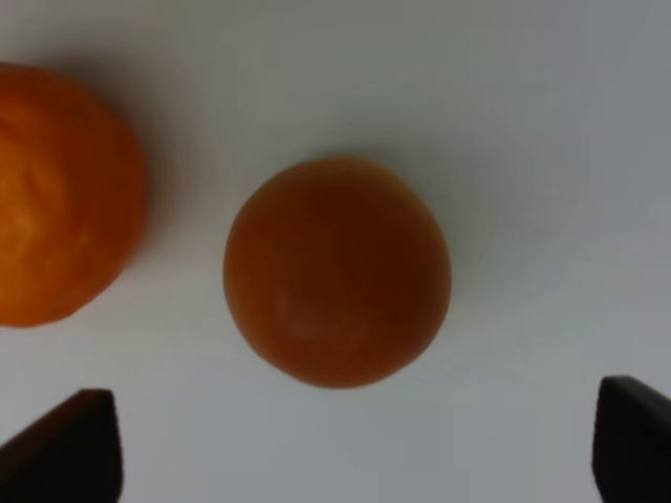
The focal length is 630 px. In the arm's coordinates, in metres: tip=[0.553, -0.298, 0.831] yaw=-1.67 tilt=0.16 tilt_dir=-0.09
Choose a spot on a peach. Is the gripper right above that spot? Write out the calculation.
Peach: pixel (339, 270)
Where the gripper would land: (352, 338)
Gap right in the picture ≈ -0.004 m
Gap up in the picture ≈ 0.016 m
Picture right, in the arm's axes = (cos(yaw), sin(yaw)) = (cos(-1.67), sin(-1.67)) = (-0.099, -0.995)
Picture up, in the arm's axes = (-sin(yaw), cos(yaw)) = (0.995, -0.099)
Move = gap right × picture right + gap up × picture up = -0.004 × (-0.099, -0.995) + 0.016 × (0.995, -0.099) = (0.016, 0.002) m
Goal = tip + move = (0.553, -0.298) + (0.016, 0.002) = (0.569, -0.296) m
Length of the move = √(0.016² + 0.002²) = 0.016 m
Lined up (within 0.02 m)? 0.016 < 0.02, so yes
